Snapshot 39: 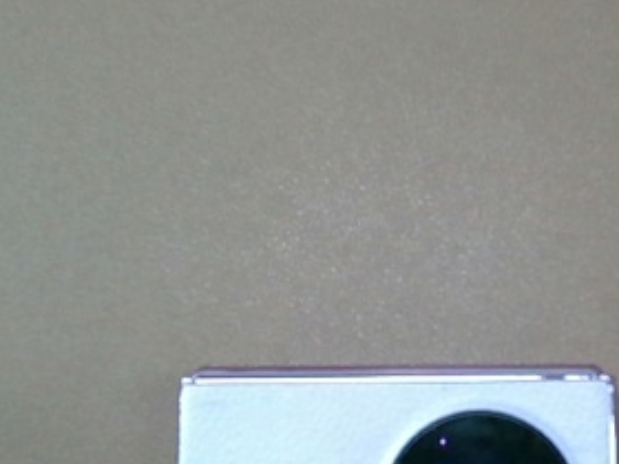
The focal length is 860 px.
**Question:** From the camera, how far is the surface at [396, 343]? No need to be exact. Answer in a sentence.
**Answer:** The image puts the surface at [396, 343] at a depth of 160 mm.

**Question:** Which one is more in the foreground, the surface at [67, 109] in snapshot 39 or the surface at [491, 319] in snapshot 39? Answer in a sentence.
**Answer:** Comparing how far the surface at [67, 109] in snapshot 39 and the surface at [491, 319] in snapshot 39 are from the camera, the nearer is the surface at [491, 319] in snapshot 39.

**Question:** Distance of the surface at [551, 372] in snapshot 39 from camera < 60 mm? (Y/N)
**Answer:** N

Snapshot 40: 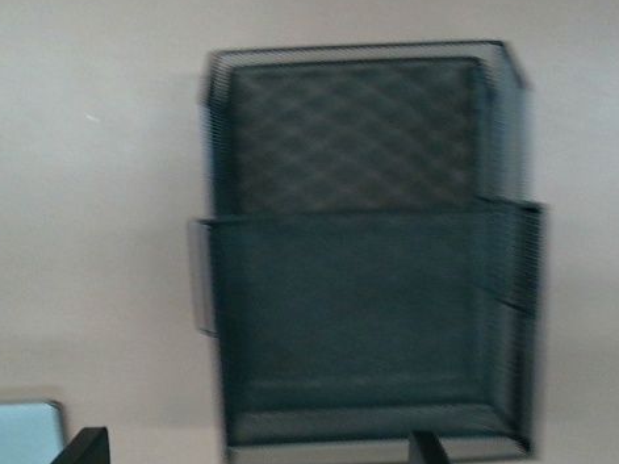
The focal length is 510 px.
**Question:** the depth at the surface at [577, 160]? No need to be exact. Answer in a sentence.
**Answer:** The image puts the surface at [577, 160] at a depth of 516 mm.

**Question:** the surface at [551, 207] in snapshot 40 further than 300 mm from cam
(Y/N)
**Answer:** Y

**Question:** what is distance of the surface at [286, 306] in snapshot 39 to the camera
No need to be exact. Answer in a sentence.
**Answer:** The camera is separated from the surface at [286, 306] in snapshot 39 by 167 mm.

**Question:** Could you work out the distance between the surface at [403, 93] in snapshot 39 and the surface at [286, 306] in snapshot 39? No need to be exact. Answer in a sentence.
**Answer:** The vector from the surface at [403, 93] in snapshot 39 to the surface at [286, 306] in snapshot 39 has a length of 48 mm.

